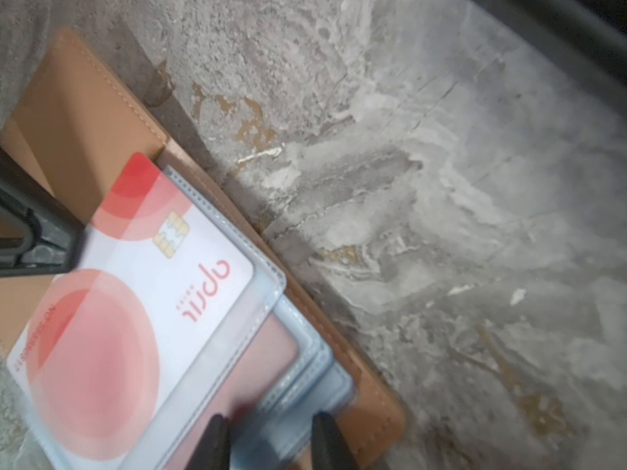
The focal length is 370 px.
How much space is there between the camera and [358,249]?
103 millimetres

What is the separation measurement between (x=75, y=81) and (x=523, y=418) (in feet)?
0.530

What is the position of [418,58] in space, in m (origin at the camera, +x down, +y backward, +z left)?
(-0.045, -0.102, -0.028)

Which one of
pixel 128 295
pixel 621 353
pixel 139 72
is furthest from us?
pixel 139 72

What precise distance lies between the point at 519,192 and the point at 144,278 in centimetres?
10.1

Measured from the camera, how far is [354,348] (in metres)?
0.101

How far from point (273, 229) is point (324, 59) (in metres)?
0.050

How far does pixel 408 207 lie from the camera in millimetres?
99

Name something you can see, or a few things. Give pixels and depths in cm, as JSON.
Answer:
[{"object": "open holder", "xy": [77, 116], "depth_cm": 12.0}, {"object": "sleeve", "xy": [268, 287], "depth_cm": 9.5}, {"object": "card", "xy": [122, 320], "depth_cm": 10.6}]

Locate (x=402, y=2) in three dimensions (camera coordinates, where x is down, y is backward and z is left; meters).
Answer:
(-0.061, -0.104, -0.024)

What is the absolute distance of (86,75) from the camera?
0.396ft

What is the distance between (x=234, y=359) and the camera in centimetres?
9.6

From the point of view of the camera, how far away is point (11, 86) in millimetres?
156

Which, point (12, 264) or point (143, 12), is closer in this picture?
point (12, 264)

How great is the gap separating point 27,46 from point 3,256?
0.108 metres

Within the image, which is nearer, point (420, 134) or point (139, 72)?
point (420, 134)

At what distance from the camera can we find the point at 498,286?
0.303 feet

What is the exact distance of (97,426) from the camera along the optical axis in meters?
0.106
